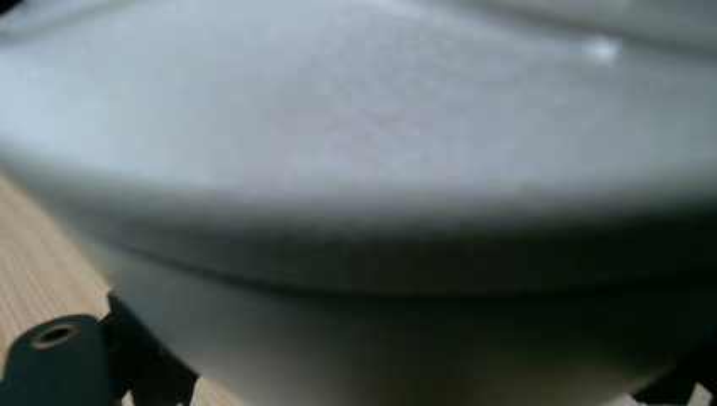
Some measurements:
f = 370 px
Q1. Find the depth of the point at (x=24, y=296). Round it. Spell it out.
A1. seven inches

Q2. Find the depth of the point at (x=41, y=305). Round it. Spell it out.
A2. seven inches

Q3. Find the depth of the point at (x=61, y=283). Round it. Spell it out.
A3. seven inches

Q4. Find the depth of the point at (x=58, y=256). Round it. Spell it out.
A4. eight inches

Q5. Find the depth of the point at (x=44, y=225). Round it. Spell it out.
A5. nine inches

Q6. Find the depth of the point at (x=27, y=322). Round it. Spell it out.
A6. seven inches

